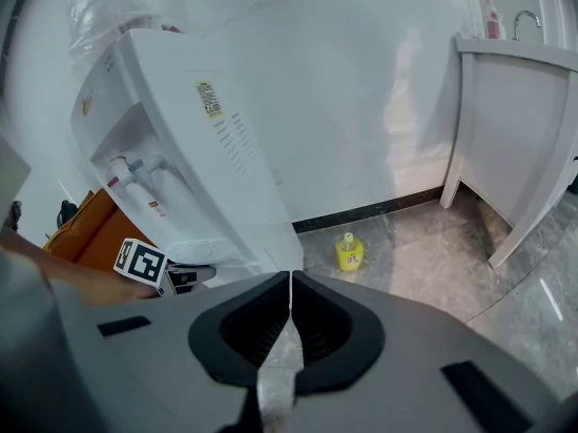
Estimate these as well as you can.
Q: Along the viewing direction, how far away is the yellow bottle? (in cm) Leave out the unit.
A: 52.1
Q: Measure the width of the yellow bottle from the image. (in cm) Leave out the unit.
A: 9.6
